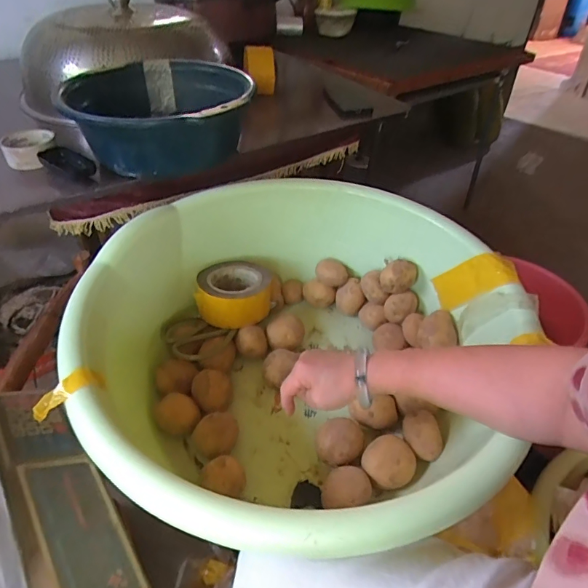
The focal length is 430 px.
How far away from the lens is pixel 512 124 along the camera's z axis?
85.61 inches

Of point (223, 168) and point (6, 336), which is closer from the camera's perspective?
point (223, 168)

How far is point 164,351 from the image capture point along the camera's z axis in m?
0.68

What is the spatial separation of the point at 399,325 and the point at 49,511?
0.55 m

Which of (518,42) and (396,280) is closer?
(396,280)

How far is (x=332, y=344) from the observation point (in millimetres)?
762

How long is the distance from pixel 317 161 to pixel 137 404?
0.69m

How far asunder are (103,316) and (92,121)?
297mm

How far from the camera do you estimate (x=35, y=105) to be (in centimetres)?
97.1

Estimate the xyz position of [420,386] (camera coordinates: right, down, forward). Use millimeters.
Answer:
(130, 95, 440)

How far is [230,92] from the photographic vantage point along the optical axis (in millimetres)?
821

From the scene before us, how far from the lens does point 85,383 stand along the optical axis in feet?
1.49

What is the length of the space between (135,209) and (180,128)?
9.38 inches

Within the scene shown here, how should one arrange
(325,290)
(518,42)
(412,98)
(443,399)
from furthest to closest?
1. (518,42)
2. (412,98)
3. (325,290)
4. (443,399)

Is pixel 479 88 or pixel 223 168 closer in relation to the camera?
pixel 223 168

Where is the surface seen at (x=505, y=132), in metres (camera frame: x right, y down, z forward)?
(1.073, -0.822, 2.172)

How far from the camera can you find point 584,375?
1.075ft

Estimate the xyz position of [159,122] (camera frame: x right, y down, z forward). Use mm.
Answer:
(-196, -249, 623)

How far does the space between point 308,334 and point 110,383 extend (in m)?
0.36

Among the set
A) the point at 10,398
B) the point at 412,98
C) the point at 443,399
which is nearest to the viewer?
the point at 443,399

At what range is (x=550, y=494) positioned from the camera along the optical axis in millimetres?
704

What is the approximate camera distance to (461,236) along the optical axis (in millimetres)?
662

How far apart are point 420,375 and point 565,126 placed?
223.9 cm
